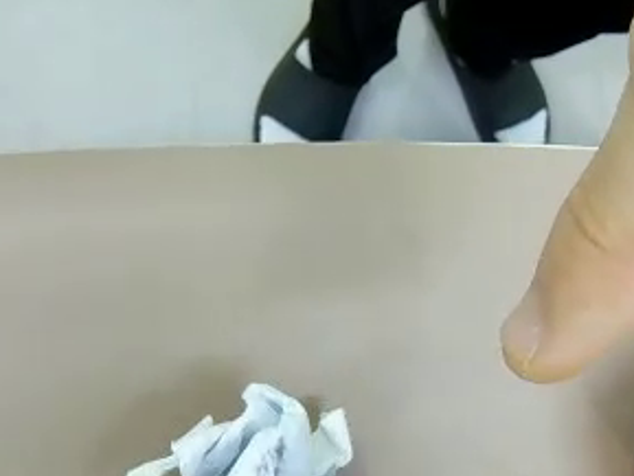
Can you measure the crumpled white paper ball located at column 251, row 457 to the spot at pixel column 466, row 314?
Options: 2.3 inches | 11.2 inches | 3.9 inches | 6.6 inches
2.3 inches
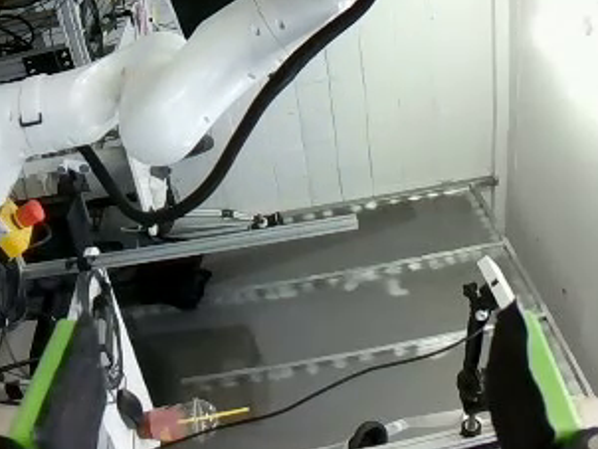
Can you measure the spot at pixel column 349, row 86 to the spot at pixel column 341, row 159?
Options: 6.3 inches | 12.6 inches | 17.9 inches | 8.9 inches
17.9 inches
